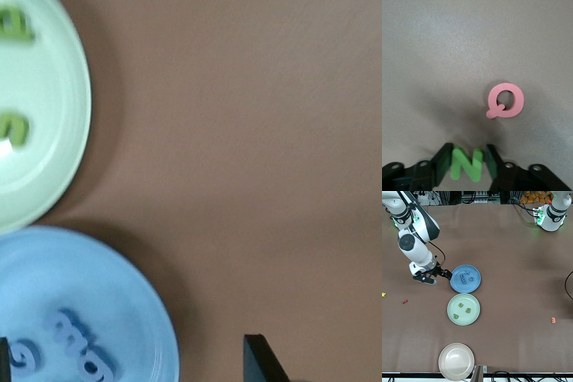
**Question:** What is the distance between the camera and the surface at x=45, y=346? Reply in plain English.
**Answer:** The distance from the camera to the surface at x=45, y=346 is 313 millimetres.

**Question:** Work out how far the green plate at pixel x=60, y=170 is from the camera's viewpoint. Reply in plain English.
**Answer:** The green plate at pixel x=60, y=170 is at a depth of 278 millimetres.

**Question:** Depth estimate for the surface at x=142, y=350, please. Reply in plain English.
**Answer:** The distance from the camera to the surface at x=142, y=350 is 300 millimetres.

**Question:** Straight-line distance, the surface at x=142, y=350 to the green plate at pixel x=60, y=170? Reply in plain English.
**Answer:** Straight-line distance, the surface at x=142, y=350 to the green plate at pixel x=60, y=170: 150 millimetres.

